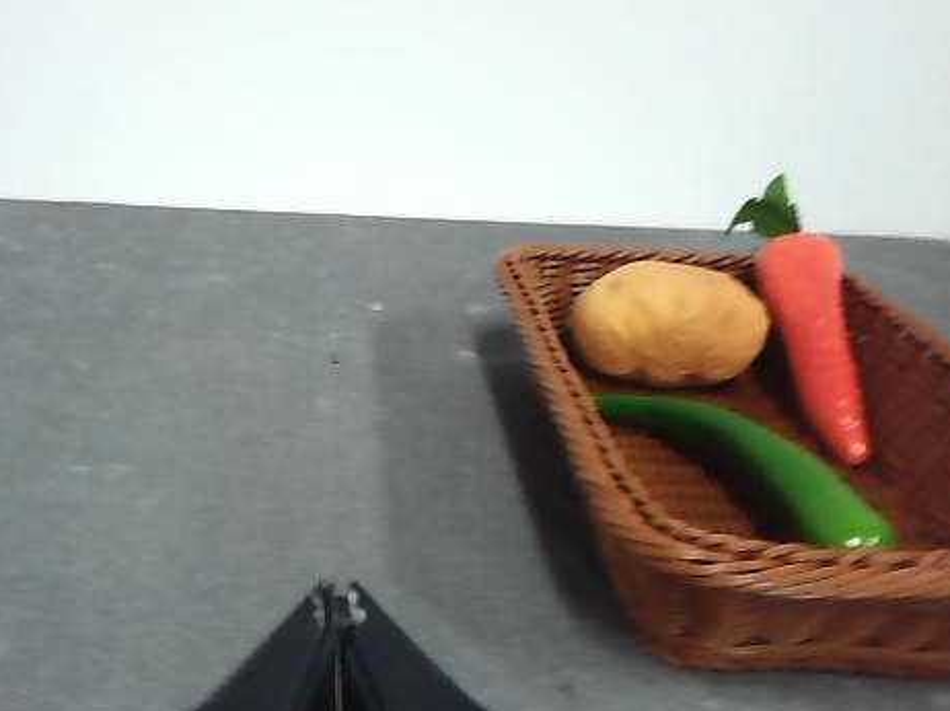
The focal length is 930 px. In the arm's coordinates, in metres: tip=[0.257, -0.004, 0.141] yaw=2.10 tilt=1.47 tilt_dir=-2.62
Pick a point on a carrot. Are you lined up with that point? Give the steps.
Carrot: pixel (815, 340)
Where the gripper would land, going straight down: below the picture
Error right in the picture ≈ 0.234 m
Error up in the picture ≈ 0.314 m
Picture right, in the arm's axes = (cos(yaw), sin(yaw)) = (cos(2.10), sin(2.10)) = (-0.505, 0.863)
Picture up, in the arm's axes = (-sin(yaw), cos(yaw)) = (-0.863, -0.505)
Move = error right × picture right + error up × picture up = 0.234 × (-0.505, 0.863) + 0.314 × (-0.863, -0.505) = (-0.389, 0.043) m
New position = tip + move = (0.257, -0.004) + (-0.389, 0.043) = (-0.132, 0.039) m
Length of the move = √((-0.389)² + 0.043²) = 0.391 m
Lined up (within 0.02 m)? 0.391 ≥ 0.02, so no
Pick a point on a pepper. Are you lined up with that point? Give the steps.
Pepper: pixel (749, 467)
Where the gripper would land, going straight down: below the picture
Error right in the picture ≈ 0.170 m
Error up in the picture ≈ 0.219 m
Picture right, in the arm's axes = (cos(yaw), sin(yaw)) = (cos(2.10), sin(2.10)) = (-0.505, 0.863)
Picture up, in the arm's axes = (-sin(yaw), cos(yaw)) = (-0.863, -0.505)
Move = error right × picture right + error up × picture up = 0.170 × (-0.505, 0.863) + 0.219 × (-0.863, -0.505) = (-0.275, 0.036) m
New position = tip + move = (0.257, -0.004) + (-0.275, 0.036) = (-0.018, 0.032) m
Length of the move = √((-0.275)² + 0.036²) = 0.277 m
Lined up (within 0.02 m)? 0.277 ≥ 0.02, so no
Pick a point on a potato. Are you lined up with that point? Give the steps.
Potato: pixel (667, 321)
Where the gripper would land, going straight down: below the picture
Error right in the picture ≈ 0.163 m
Error up in the picture ≈ 0.319 m
Picture right, in the arm's axes = (cos(yaw), sin(yaw)) = (cos(2.10), sin(2.10)) = (-0.505, 0.863)
Picture up, in the arm's axes = (-sin(yaw), cos(yaw)) = (-0.863, -0.505)
Move = error right × picture right + error up × picture up = 0.163 × (-0.505, 0.863) + 0.319 × (-0.863, -0.505) = (-0.358, -0.020) m
New position = tip + move = (0.257, -0.004) + (-0.358, -0.020) = (-0.101, -0.024) m
Length of the move = √((-0.358)² + (-0.020)²) = 0.359 m
Lined up (within 0.02 m)? 0.359 ≥ 0.02, so no
